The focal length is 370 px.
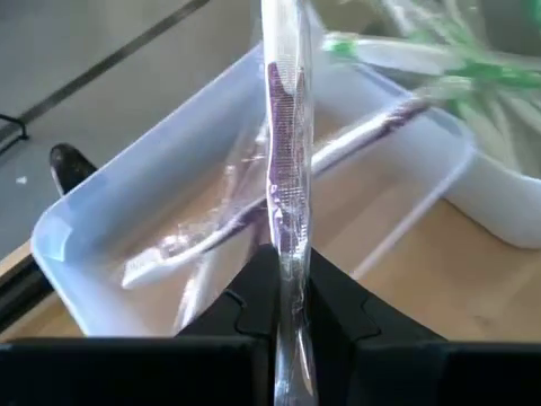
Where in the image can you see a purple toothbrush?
(286, 169)

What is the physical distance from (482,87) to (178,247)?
7.23 inches

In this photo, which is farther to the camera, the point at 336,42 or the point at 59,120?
the point at 59,120

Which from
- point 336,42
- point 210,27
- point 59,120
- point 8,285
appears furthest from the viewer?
point 210,27

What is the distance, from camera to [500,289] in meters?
0.199

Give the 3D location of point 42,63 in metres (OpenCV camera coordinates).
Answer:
(-1.091, -0.665, 1.682)

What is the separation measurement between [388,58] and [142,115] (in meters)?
1.435

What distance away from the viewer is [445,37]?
204mm

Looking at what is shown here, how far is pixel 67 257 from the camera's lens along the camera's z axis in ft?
0.639

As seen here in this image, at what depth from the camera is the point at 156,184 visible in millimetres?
214

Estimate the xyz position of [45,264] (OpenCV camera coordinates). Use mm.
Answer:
(-110, 30, 173)

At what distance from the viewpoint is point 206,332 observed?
60 mm

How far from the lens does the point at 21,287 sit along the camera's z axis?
214 mm

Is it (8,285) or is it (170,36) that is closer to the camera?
(8,285)

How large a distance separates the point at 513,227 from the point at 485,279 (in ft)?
0.102

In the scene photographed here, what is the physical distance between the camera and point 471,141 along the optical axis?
0.557 feet

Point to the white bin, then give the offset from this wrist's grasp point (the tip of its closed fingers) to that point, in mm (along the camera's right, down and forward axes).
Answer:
(116, 227), offset (-96, -6, 103)

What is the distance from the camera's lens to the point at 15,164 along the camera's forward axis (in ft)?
4.635

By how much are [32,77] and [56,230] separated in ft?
6.162
